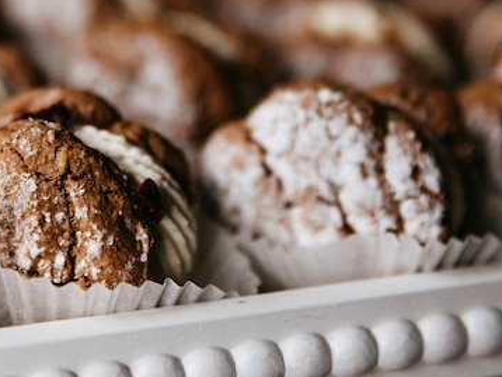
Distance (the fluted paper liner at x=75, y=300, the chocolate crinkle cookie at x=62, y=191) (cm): 2.0
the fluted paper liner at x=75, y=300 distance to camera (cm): 29.7
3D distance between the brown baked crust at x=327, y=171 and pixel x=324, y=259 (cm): 1.8
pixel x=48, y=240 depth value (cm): 29.9
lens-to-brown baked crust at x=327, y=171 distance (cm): 33.0
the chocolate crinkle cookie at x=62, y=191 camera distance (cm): 30.1
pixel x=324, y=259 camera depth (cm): 32.5
